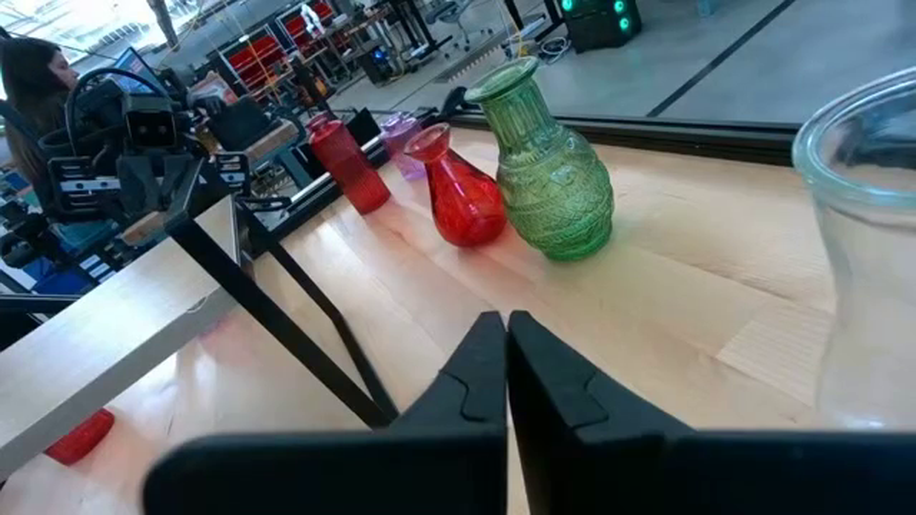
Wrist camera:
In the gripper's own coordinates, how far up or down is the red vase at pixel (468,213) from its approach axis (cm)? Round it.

down 5cm

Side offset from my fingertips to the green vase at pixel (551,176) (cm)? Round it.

right 5cm

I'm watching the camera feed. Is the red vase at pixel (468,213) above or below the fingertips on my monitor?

above

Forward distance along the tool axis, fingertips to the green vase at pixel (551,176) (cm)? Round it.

20cm

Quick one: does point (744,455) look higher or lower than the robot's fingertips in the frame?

lower

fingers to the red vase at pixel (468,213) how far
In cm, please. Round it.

30cm

